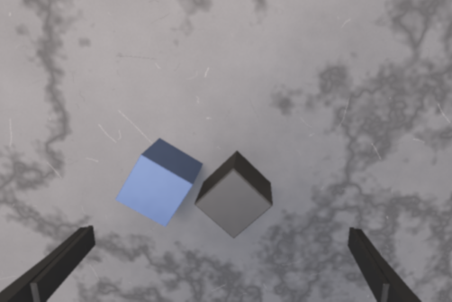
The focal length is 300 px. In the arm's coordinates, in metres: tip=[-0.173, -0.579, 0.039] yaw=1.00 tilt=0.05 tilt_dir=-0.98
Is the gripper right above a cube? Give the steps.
Cube: at (235, 195)
Going straight down, the gripper lands at: (232, 184)
Offset right in the image ≈ 0.002 m
Offset up in the image ≈ -0.005 m
Image right, in the arm's axes = (cos(yaw), sin(yaw)) = (cos(1.00), sin(1.00)) = (0.540, 0.841)
Image up, in the arm's axes = (-sin(yaw), cos(yaw)) = (-0.841, 0.540)
Move = offset right × image right + offset up × image up = 0.002 × (0.540, 0.841) + (-0.005) × (-0.841, 0.540) = (0.005, -0.001) m
Goal = tip + move = (-0.173, -0.579) + (0.005, -0.001) = (-0.168, -0.580) m
Length of the move = √(0.005² + (-0.001)²) = 0.005 m
Lined up (within 0.02 m)? 0.005 < 0.02, so yes
